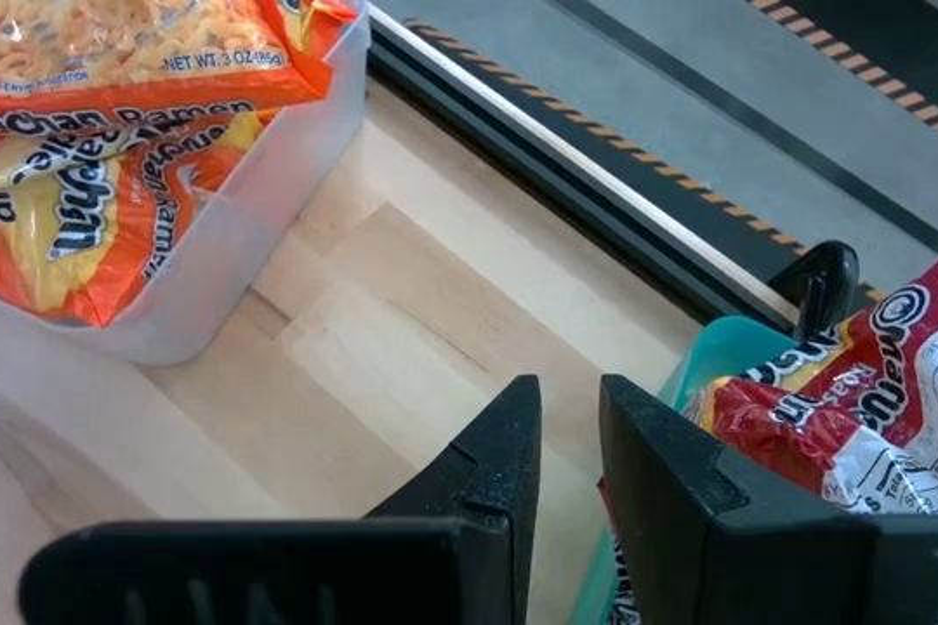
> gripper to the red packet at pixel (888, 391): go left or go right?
right
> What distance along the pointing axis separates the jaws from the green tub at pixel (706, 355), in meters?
approximately 0.096 m
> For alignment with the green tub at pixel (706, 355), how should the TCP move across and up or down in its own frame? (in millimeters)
right 54 mm, down 33 mm
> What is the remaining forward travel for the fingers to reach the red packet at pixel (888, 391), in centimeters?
approximately 2.2 cm
